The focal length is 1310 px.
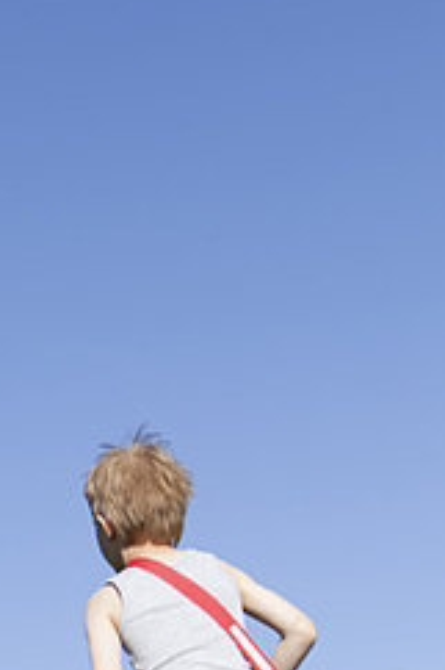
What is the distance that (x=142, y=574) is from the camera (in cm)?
486

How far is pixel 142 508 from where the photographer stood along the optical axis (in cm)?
506

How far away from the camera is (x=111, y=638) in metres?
4.70

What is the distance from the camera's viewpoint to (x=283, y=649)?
508 centimetres

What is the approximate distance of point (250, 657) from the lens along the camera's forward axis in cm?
474

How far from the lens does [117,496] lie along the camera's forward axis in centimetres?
508

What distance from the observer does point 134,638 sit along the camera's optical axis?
472cm

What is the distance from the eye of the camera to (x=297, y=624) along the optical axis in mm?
5111

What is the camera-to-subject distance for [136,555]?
5.00 meters

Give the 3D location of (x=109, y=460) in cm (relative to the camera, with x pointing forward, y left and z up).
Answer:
(518, 45, -51)

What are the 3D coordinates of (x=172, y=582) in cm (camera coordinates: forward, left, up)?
(483, 19, -93)

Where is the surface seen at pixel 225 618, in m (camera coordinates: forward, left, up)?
(4.79, -0.01, -1.06)
